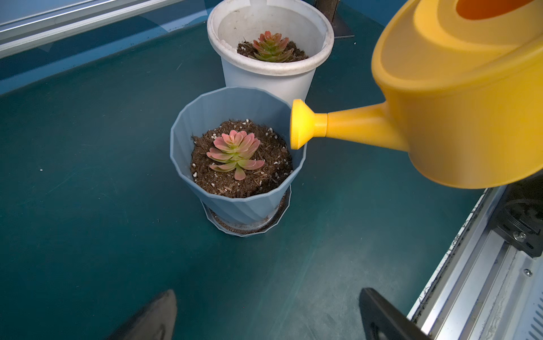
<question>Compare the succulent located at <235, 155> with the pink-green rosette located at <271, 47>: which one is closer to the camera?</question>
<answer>The succulent.</answer>
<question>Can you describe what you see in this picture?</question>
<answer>I see two potted succulents, one in a blue pot and one in a white pot, with a yellow watering can held or placed beside them and the tips of my gripper at the bottom edge.</answer>
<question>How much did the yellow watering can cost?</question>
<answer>I can't tell its price from the picture.</answer>
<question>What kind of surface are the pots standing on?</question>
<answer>They are on a smooth, dark green surface.</answer>
